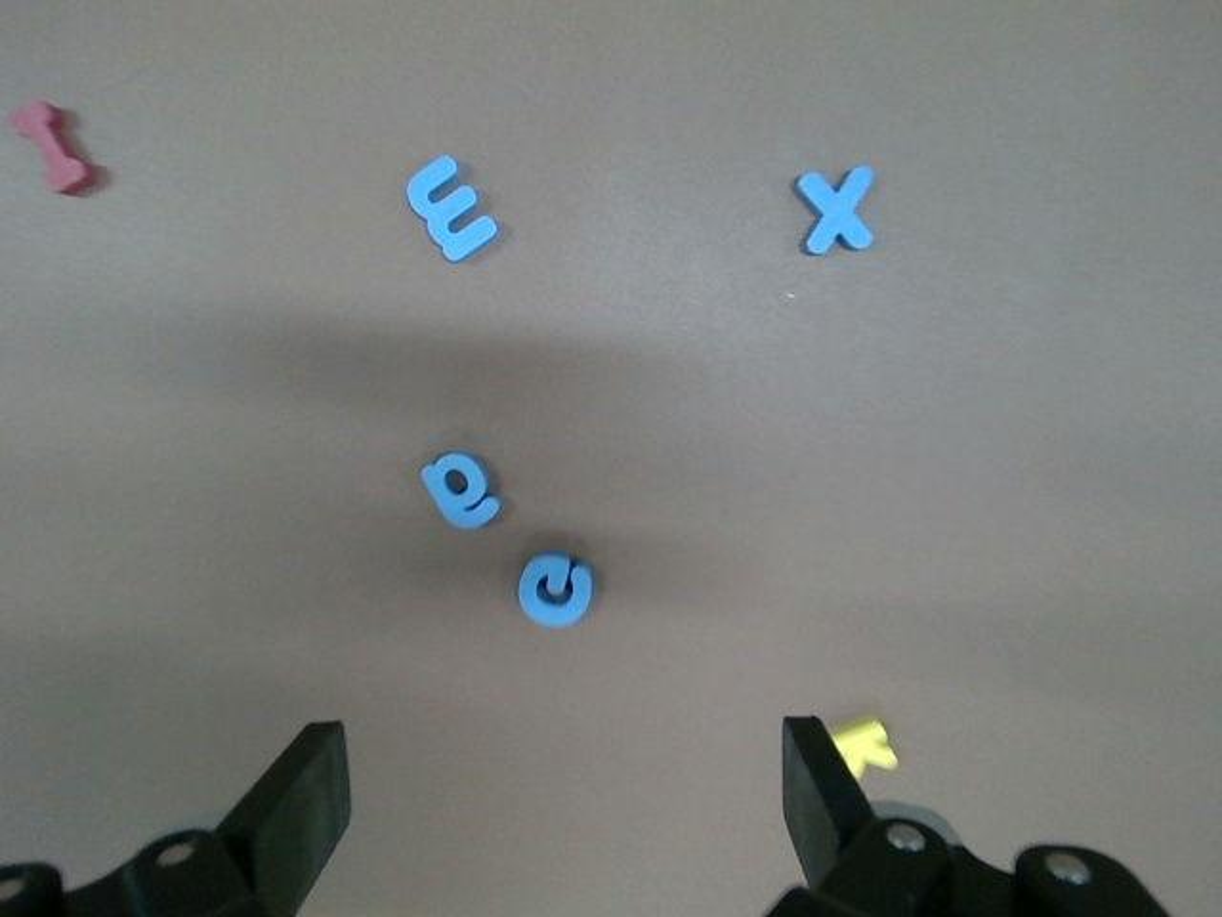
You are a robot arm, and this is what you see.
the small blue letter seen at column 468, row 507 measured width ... 24 millimeters.
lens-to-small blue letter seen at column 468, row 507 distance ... 316 millimeters.
